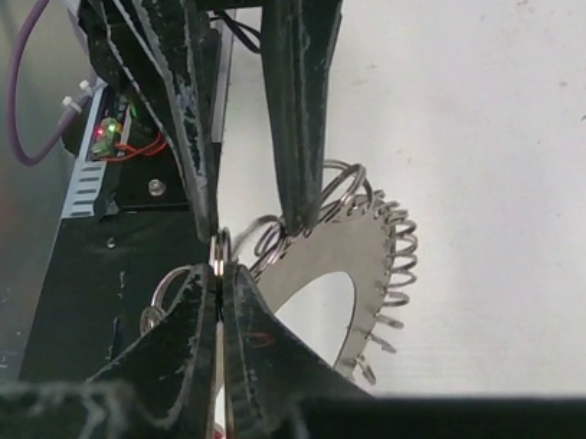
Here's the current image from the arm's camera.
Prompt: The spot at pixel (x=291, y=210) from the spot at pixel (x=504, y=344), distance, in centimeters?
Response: 26.9 centimeters

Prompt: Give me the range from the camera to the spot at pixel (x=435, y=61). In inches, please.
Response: 20.5 inches

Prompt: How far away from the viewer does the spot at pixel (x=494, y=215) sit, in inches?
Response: 17.2 inches

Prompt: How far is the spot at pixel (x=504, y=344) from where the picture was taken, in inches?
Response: 15.3 inches

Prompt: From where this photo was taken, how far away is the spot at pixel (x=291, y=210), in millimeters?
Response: 162 millimeters

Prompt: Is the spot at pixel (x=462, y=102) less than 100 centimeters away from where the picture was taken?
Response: yes

